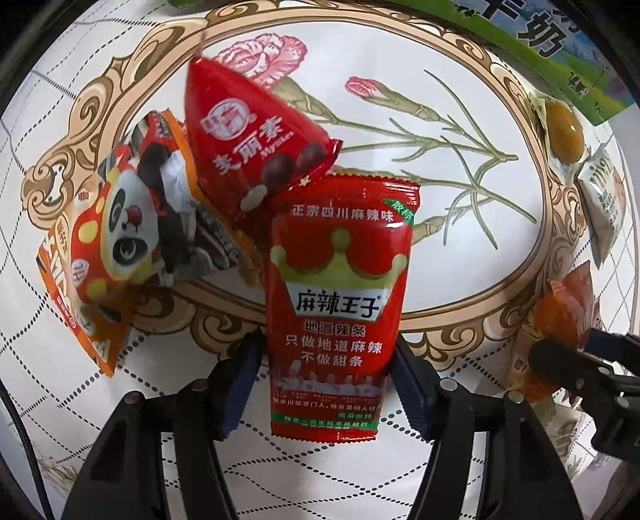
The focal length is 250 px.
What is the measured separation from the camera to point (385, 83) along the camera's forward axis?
10.2cm

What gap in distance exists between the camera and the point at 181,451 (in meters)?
0.043

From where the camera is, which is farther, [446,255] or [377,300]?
[446,255]

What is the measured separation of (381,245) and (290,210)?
0.033 m

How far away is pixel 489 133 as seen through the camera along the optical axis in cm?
10.6

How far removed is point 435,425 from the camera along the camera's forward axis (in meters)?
0.060

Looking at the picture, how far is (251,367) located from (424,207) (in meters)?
0.109

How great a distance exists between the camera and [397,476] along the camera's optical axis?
0.431ft

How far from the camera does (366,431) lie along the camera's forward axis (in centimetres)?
9.6

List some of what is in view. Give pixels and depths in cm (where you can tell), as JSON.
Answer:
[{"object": "red spicy-strip packet", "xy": [336, 296], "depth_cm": 8.4}, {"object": "panda packet", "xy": [120, 244]}, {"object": "flower-printed counter", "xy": [400, 80], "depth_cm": 10.2}, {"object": "red chocolate pouch", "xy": [256, 136]}]

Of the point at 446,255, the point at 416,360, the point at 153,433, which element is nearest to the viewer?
the point at 153,433

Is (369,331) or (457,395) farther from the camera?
(369,331)

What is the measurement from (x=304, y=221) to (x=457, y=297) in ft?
0.303

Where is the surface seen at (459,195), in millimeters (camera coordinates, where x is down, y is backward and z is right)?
(-41, -112, 74)

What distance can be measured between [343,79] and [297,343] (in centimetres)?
13.2

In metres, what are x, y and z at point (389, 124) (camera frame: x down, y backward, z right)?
(-0.076, -0.106, 0.035)

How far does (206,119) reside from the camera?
0.202ft

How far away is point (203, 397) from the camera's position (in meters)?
0.065
